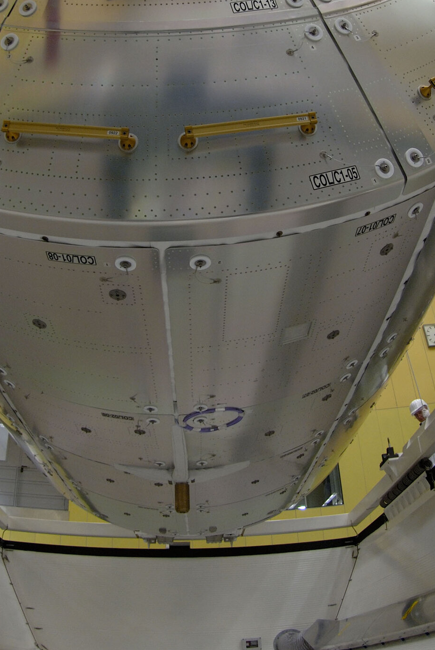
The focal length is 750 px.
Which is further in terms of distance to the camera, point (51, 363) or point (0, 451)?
point (0, 451)

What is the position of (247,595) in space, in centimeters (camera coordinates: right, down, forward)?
(30, 275, 844)

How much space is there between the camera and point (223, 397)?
4322mm

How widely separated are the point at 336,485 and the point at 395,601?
4.26 meters

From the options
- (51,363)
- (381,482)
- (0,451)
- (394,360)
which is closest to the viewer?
(51,363)

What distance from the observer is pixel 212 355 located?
3980 millimetres

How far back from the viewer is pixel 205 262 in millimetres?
3427

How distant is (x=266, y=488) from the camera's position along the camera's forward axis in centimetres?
582

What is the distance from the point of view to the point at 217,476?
5.27 metres

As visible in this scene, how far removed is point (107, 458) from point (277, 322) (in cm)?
175

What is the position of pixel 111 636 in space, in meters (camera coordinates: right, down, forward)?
(-1.07, 3.05, 8.16)

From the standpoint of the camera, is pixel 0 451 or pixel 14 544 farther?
pixel 0 451

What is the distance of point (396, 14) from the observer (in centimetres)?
375

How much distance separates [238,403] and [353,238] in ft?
4.21

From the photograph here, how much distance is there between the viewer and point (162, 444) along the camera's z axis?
4.76 meters

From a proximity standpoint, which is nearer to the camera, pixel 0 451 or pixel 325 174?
pixel 325 174

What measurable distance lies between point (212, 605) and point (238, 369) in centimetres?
494

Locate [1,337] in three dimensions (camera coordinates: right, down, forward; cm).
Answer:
(-117, 6, 411)

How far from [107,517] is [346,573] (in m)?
3.17

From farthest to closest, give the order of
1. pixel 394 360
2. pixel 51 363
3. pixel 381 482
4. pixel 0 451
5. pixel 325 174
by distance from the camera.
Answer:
pixel 0 451, pixel 381 482, pixel 394 360, pixel 51 363, pixel 325 174

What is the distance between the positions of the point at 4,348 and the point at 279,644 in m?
5.22

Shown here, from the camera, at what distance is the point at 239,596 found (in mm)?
8416

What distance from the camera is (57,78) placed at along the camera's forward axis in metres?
3.35
